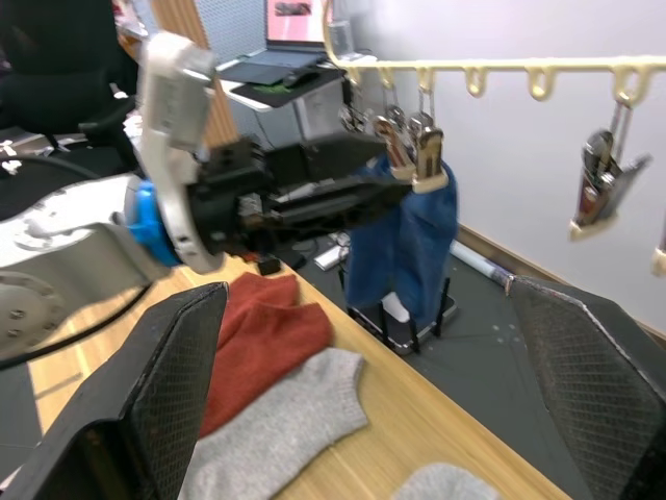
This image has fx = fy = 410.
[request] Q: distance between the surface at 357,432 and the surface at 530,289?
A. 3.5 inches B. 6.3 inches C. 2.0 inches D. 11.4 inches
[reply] D
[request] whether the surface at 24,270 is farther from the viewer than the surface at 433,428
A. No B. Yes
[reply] A
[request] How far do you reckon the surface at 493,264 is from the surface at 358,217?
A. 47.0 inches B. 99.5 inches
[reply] A
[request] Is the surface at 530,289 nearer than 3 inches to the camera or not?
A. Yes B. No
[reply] B
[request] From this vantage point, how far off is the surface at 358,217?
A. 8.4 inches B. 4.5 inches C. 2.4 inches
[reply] A
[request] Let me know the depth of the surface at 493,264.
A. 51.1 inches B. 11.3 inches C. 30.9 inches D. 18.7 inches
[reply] A
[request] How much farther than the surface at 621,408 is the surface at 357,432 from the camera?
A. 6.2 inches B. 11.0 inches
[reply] B
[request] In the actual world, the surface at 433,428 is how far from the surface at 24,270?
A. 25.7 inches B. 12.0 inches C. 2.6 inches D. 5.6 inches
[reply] B
